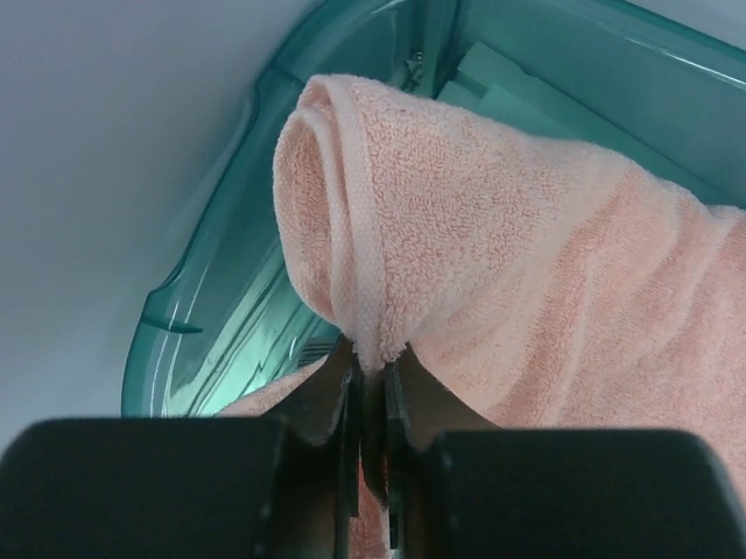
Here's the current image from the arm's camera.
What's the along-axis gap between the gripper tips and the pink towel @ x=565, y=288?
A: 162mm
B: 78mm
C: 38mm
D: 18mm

C: 38mm

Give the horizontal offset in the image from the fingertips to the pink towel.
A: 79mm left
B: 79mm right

B: 79mm right

